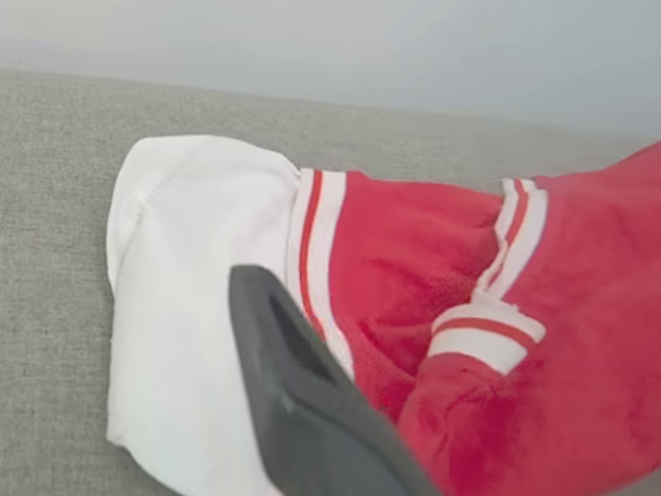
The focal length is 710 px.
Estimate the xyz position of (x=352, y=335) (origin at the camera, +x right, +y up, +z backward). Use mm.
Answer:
(6, -27, -234)

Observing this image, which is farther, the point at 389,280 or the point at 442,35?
the point at 442,35

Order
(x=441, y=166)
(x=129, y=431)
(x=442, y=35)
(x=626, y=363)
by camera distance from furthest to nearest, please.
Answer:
(x=442, y=35) > (x=441, y=166) > (x=626, y=363) > (x=129, y=431)

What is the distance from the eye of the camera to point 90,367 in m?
0.205

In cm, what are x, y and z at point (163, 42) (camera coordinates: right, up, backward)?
(-12.4, 15.8, -53.0)

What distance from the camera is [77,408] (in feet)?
0.632

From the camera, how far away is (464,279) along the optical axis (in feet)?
0.892

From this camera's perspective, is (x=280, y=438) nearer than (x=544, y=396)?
Yes

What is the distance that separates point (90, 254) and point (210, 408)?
0.269 ft

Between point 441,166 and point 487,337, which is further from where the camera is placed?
point 441,166

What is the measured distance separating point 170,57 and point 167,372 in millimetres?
398

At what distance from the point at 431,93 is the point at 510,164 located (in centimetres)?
26.2

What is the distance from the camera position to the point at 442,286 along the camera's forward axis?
270 millimetres

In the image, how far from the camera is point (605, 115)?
2.346 feet

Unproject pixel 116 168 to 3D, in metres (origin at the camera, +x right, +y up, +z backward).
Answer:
(-0.088, 0.033, -0.289)

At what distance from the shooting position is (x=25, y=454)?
0.581ft

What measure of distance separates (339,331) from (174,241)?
59mm

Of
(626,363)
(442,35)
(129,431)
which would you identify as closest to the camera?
(129,431)

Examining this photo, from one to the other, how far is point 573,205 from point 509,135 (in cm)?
13.5

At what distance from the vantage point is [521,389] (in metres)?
0.222

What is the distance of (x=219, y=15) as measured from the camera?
0.532m

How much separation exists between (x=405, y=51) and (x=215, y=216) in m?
0.403

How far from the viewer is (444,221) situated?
0.949 ft
